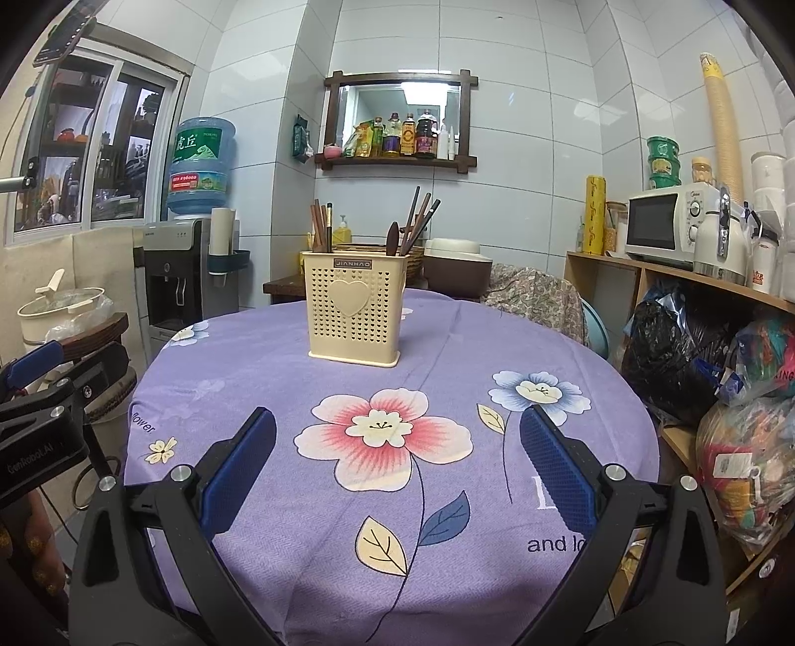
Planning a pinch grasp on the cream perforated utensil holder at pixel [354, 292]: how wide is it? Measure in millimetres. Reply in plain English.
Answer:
The width of the cream perforated utensil holder at pixel [354, 292] is 133 millimetres.
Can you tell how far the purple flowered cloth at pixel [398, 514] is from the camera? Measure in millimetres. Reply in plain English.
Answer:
The purple flowered cloth at pixel [398, 514] sits 184 millimetres from the camera.
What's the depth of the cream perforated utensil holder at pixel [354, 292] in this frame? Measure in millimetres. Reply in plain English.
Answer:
The range from the camera to the cream perforated utensil holder at pixel [354, 292] is 403 millimetres.
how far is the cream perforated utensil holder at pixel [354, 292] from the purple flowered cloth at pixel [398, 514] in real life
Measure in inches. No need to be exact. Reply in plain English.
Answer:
distance from the purple flowered cloth at pixel [398, 514] to the cream perforated utensil holder at pixel [354, 292] is roughly 11 inches
